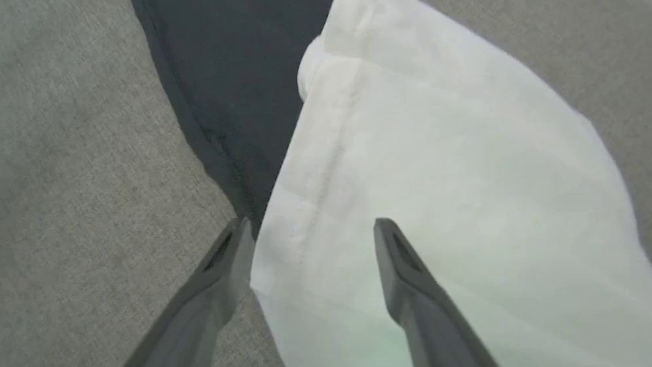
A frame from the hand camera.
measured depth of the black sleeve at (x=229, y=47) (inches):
6.4
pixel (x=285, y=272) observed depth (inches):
5.1
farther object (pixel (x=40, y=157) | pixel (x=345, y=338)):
pixel (x=40, y=157)
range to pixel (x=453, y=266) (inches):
5.2
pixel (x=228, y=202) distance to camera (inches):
5.7
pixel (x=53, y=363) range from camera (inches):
5.2
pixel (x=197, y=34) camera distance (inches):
6.4
